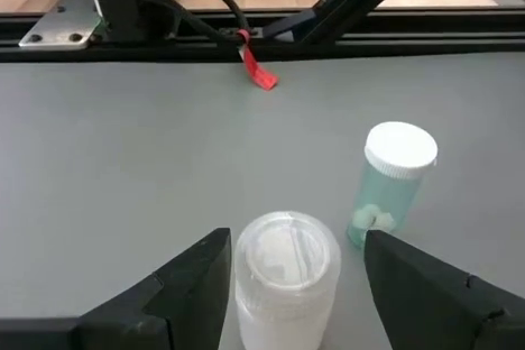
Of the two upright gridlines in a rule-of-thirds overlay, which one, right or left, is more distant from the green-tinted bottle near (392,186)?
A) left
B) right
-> A
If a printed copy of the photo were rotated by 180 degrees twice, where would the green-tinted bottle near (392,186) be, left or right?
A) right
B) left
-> A
